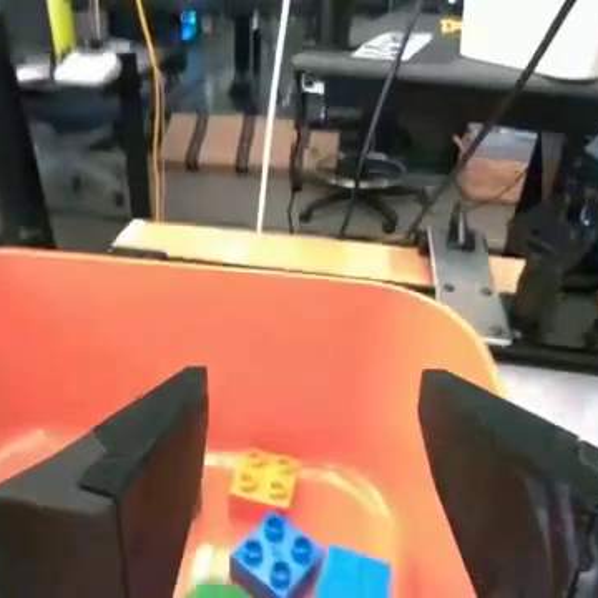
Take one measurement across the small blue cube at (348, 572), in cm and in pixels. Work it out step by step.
Physical span ≈ 2.9 cm
Edge pixels: (321, 572), (391, 572)
Span in pixels = 391 − 321 = 70 px
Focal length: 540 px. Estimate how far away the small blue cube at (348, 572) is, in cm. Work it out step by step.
Distance = focal length × physical span ÷ span in pixels = 540 × 2.9 ÷ 70 = 22.4 cm
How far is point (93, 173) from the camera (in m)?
2.54
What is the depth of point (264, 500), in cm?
26.4
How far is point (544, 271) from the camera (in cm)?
36.4
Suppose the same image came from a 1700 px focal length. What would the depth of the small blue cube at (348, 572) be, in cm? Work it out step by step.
Distance = focal length × physical span ÷ span in pixels = 1700 × 2.9 ÷ 70 = 70.4 cm
